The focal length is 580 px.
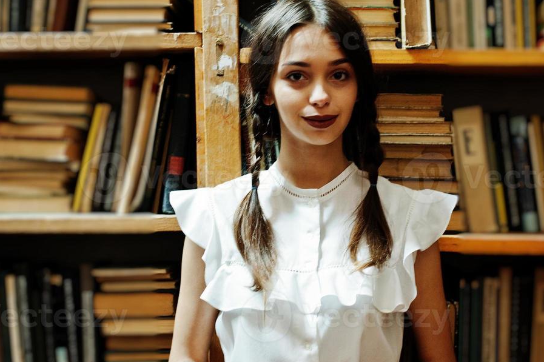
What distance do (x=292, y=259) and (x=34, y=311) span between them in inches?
26.6

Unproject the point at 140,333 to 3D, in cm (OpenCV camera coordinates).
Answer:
(-30, 35, 135)

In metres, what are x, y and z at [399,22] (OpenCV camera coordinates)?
(0.28, -0.35, 1.25)

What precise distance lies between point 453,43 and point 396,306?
63 centimetres

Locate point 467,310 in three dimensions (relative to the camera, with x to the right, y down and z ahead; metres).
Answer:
(0.45, 0.29, 1.28)

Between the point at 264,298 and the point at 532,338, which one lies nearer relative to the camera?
the point at 264,298

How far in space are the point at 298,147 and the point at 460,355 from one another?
0.63m

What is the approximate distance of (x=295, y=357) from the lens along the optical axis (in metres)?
1.03

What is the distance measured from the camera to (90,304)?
4.47 feet

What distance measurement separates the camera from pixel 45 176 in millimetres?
1370

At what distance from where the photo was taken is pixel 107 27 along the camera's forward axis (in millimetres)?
1339

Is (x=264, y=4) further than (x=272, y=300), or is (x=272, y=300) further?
(x=264, y=4)

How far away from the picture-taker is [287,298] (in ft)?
3.38

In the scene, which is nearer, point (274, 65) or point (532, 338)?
point (274, 65)

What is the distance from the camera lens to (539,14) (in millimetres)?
1310

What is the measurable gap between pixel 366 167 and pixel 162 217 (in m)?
0.45

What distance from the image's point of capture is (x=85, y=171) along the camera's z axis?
138 centimetres

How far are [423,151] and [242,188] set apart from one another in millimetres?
409

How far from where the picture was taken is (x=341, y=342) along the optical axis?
1031 millimetres

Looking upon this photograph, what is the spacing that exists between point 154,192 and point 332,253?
1.59ft

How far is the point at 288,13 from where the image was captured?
1064mm
